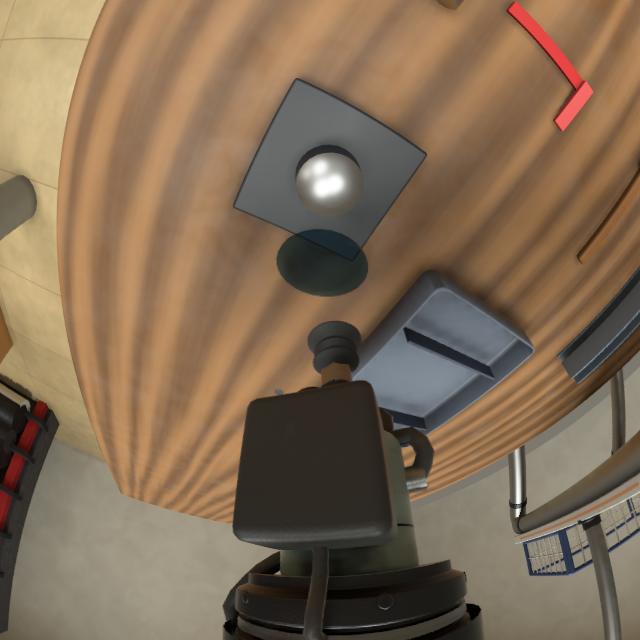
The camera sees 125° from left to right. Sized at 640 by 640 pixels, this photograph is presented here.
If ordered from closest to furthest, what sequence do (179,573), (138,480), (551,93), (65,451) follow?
(551,93), (138,480), (179,573), (65,451)

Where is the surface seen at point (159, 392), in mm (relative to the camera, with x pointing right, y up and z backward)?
(-201, -91, -322)

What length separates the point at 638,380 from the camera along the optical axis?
1751mm

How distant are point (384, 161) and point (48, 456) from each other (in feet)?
14.409

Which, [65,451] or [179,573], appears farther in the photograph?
[65,451]

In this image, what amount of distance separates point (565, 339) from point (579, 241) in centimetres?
14.7

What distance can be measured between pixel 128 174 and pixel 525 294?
349mm

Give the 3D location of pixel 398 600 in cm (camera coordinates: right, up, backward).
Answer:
(1.5, -5.4, -3.7)

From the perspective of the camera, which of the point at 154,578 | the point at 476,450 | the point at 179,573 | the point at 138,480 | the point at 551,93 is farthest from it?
the point at 179,573

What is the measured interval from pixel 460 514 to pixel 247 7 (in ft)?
15.667

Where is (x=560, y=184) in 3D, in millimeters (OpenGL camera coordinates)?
(192, 108, -161)

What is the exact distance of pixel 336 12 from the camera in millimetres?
100

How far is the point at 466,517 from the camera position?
3.113 meters

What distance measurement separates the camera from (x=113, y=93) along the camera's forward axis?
11.7 centimetres

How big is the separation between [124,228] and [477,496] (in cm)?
452.8

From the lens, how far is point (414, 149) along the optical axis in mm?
148

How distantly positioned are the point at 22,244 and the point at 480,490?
16.769 ft

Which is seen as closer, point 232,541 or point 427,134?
point 427,134

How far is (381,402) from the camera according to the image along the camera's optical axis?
1.088ft

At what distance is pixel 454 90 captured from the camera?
0.423 ft

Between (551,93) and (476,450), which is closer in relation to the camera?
(551,93)

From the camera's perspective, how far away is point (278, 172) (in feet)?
0.516

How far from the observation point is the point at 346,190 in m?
0.140
